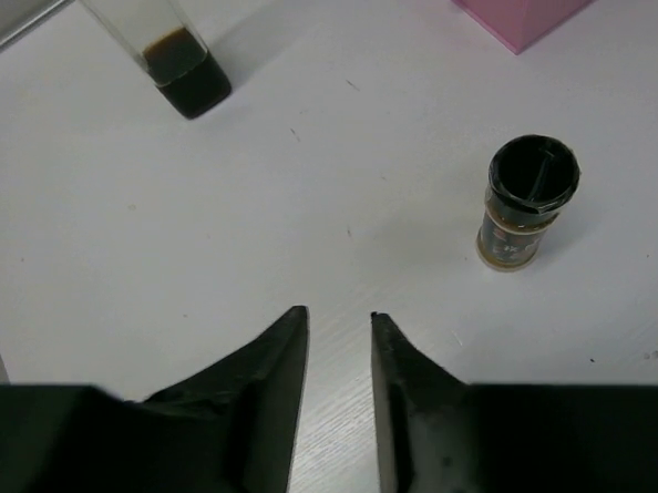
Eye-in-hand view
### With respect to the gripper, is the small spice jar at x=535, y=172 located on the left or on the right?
right

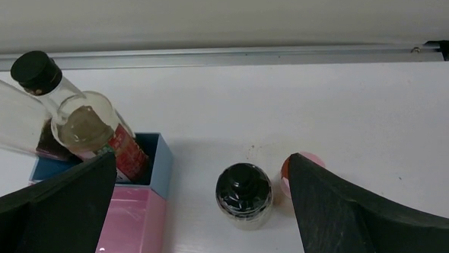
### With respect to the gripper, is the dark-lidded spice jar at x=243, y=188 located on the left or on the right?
right

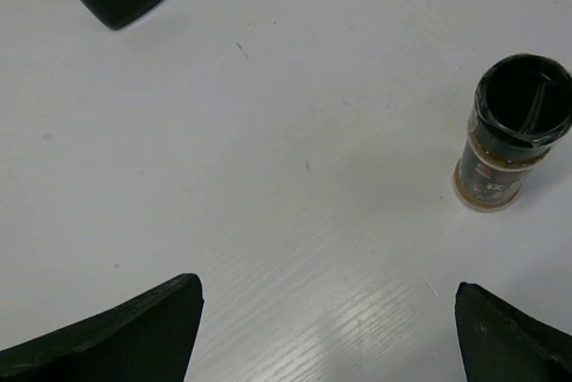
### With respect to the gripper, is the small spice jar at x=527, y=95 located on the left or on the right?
right

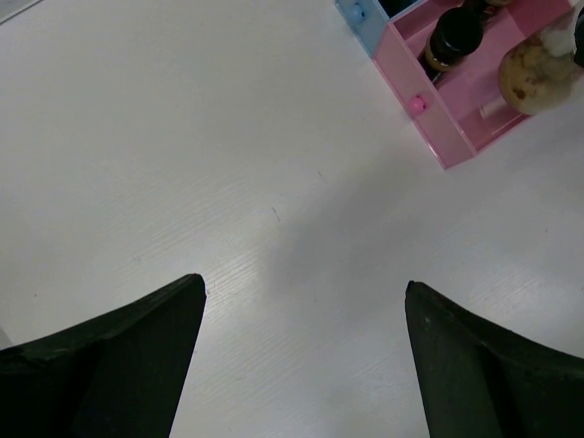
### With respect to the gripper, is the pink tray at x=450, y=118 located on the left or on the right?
right

